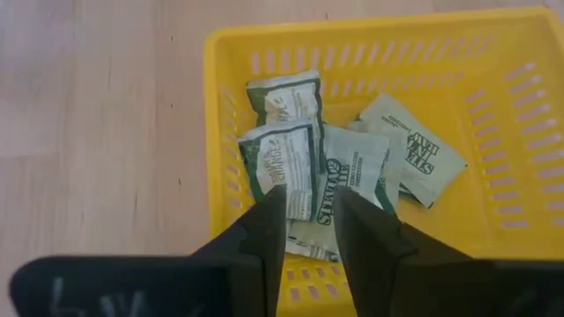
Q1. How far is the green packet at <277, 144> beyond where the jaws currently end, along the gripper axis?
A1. Something like 3.0 cm.

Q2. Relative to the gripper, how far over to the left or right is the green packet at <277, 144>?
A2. Probably 1.3 cm left.

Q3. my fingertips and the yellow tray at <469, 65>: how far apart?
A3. Distance is 11.8 cm.

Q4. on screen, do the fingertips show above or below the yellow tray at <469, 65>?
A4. In the 2D image, the fingertips are below the yellow tray at <469, 65>.

